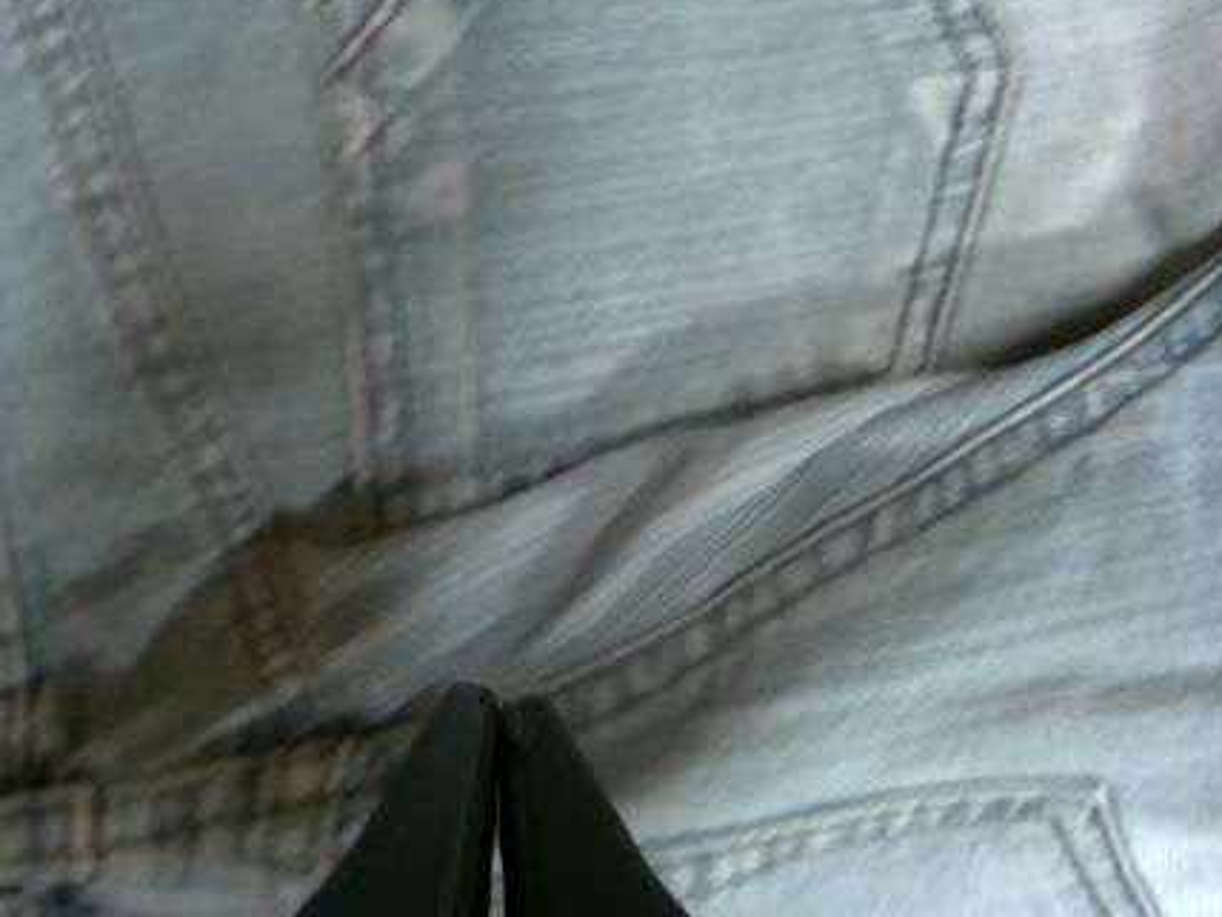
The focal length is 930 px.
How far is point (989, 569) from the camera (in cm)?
18.3
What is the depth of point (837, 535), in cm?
17.9
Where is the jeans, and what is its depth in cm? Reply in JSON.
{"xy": [663, 304], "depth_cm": 17.3}
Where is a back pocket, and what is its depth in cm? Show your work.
Location: (663, 78)
Edges: (347, 205), (995, 122)
Size in the image = √((995 − 347)² + (205 − 122)²) = 653 px
Real size ≈ 12.4 cm
Distance = focal length × real size ÷ size in the image = 930 × 12.4 ÷ 653 = 17.7 cm
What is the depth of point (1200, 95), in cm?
18.4
